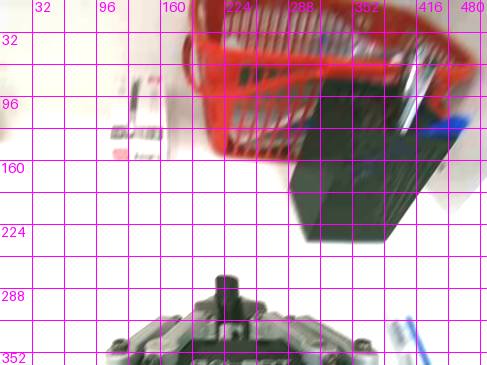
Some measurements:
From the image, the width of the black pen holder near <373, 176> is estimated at 96 mm.
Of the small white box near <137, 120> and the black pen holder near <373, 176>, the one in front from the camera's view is the black pen holder.
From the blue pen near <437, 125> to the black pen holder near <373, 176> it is 50 mm.
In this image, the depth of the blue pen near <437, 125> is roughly 237 mm.
